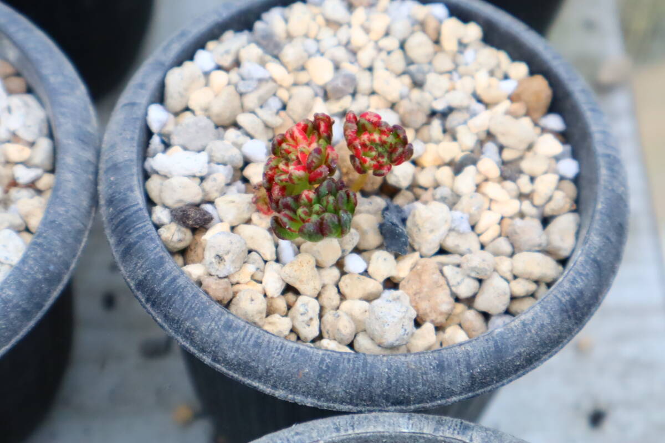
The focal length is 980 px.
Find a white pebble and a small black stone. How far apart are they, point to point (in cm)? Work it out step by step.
White pebble: pixel (180, 163), depth ≈ 18.9 cm
Small black stone: pixel (394, 229), depth ≈ 18.8 cm
Difference in the image plane ≈ 4.3 cm
Depth difference = 18.9 - 18.8 = 0.1 cm
Distance = √(difference in the image plane² + depth difference²) = √(4.3² + 0.1²) = 4.3 cm
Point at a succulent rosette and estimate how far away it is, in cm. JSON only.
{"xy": [300, 159], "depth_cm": 17.6}
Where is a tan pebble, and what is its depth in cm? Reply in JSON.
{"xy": [428, 292], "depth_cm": 18.7}
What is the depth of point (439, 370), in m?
0.169
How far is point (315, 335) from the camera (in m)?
0.182
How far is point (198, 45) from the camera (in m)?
0.207
